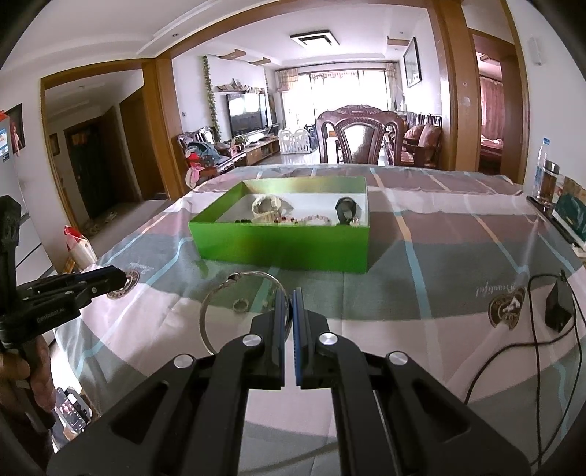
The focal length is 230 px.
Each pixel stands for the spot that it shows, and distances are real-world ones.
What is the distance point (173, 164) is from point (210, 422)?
3546mm

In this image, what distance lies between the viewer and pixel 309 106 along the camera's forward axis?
522.8 cm

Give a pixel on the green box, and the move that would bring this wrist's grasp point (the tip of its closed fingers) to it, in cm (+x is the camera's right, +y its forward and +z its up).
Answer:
[282,241], offset (-1.2, 17.3, 3.2)

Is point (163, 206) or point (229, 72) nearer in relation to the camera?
point (163, 206)

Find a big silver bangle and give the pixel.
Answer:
[219, 293]

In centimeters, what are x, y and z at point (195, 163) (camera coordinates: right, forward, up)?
(-135.8, 291.9, 107.0)

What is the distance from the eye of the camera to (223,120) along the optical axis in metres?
3.786

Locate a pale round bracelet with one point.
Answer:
(267, 204)

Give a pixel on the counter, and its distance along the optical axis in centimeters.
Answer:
[439,256], 29.9 centimeters

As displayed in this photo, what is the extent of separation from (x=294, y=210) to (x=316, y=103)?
586.4 centimetres

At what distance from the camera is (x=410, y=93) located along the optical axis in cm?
342.5

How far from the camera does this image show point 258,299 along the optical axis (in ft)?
0.928

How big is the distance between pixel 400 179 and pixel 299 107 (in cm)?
575.3

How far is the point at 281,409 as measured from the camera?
6.22 inches

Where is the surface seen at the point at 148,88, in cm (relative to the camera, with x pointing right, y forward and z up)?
(-209.3, 227.5, 221.3)

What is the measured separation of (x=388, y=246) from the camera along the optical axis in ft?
1.116

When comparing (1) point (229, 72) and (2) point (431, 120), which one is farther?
(1) point (229, 72)

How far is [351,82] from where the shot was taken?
181.27 inches

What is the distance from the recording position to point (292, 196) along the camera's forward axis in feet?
1.584

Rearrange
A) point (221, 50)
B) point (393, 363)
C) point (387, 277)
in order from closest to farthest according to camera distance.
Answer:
point (393, 363)
point (387, 277)
point (221, 50)

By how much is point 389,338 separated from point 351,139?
3.359 ft
